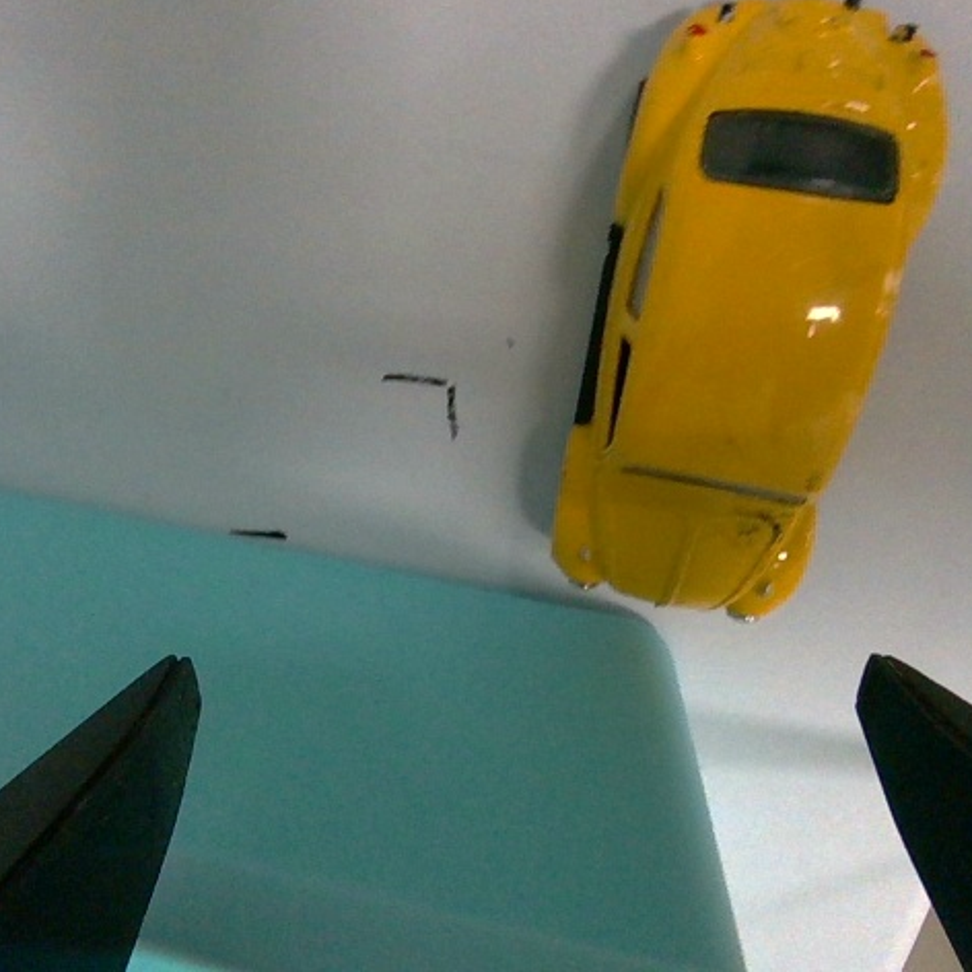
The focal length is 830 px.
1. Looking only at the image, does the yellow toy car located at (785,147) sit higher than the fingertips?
Yes.
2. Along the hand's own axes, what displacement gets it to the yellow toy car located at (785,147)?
Shift 0.037 m to the right, 0.055 m up and 0.038 m forward.
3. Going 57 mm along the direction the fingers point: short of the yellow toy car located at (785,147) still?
No
